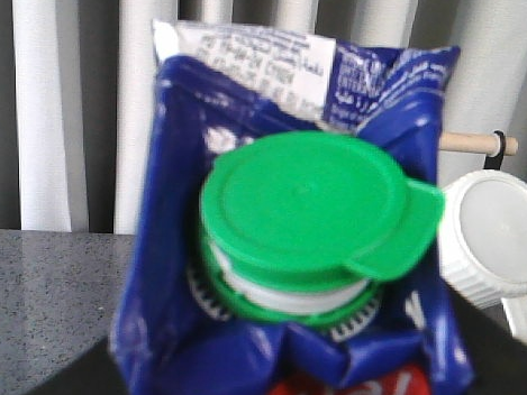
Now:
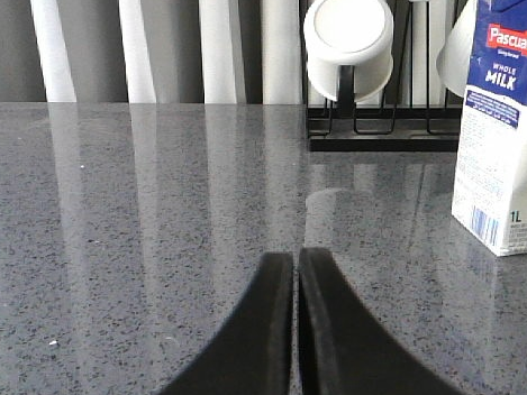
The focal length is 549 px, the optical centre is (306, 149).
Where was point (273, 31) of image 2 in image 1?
[134, 142]
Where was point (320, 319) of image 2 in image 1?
on the gripper
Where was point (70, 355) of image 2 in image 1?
out of view
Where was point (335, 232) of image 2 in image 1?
out of view
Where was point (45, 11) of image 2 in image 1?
out of view
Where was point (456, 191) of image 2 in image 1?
out of view
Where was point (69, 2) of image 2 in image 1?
out of view
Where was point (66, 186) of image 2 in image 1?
out of view
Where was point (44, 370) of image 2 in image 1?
out of view
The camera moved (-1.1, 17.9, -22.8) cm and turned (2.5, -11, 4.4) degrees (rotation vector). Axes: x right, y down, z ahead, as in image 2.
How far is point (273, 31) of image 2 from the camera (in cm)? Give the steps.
In image 1: (134, 142)
Lens distortion: small
Corrected for the turn = (134, 142) rotated by (-2.5, 11, -4.4) degrees = (245, 175)
Disparity in y = 175 − 31 = 144 px
Pixels from centre = 175 − 149 = 26 px
Depth = (focal length × move down − pixels from centre × move ahead) / disparity = (549 × 17.9 − 26 × (-22.8)) / 144 = (9827.1 − (-592.8)) / 144 = 10419.9 / 144 = 72.4 cm
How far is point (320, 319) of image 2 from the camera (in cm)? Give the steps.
In image 1: it moves with the camera, so can't triangulate
Depth ≈ 8.4 cm
